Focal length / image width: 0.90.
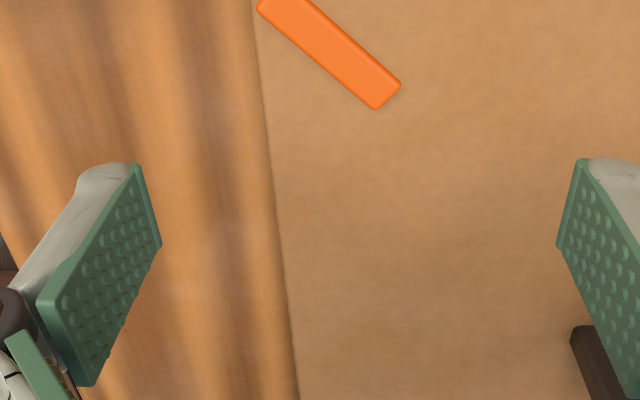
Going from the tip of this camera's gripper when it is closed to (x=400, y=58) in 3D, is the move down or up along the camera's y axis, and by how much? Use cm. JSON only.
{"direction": "up", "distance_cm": 4.4}

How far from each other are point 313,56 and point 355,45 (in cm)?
1.3

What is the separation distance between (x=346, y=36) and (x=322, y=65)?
0.038 ft

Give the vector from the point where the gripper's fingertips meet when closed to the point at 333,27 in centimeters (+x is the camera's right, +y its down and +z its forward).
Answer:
(-0.4, -5.1, 3.4)

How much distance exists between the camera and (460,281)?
230mm

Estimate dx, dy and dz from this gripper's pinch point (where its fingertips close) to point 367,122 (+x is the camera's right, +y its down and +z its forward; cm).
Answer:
(0.8, -2.6, 5.3)

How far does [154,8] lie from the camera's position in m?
0.176

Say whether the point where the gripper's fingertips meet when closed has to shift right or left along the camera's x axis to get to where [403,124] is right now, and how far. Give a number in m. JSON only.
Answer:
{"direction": "right", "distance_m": 0.020}

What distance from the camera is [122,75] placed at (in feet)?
0.623

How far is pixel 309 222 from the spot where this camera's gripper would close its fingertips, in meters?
0.080

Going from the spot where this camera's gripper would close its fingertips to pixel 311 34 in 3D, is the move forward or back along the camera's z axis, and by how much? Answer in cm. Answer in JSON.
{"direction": "forward", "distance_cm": 3.5}

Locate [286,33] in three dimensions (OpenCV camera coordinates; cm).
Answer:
(-1.0, -4.9, 17.1)

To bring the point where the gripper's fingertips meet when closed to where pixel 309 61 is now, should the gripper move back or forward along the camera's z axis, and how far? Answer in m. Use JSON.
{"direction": "forward", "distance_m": 0.042}

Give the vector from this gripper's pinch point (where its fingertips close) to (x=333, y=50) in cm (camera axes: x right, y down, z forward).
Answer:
(-0.4, -4.5, 3.7)

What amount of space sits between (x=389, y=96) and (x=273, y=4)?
0.045 metres

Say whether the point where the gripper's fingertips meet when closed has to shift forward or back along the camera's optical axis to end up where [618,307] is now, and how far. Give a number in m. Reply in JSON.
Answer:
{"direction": "back", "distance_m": 0.031}

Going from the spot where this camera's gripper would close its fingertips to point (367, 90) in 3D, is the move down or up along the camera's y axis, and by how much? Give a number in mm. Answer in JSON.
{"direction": "up", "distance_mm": 35}

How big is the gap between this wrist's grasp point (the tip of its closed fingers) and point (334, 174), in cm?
6.7

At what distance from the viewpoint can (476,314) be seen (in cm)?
24.0

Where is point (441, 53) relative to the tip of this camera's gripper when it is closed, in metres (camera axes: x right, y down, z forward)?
(0.029, -0.045, 0.039)
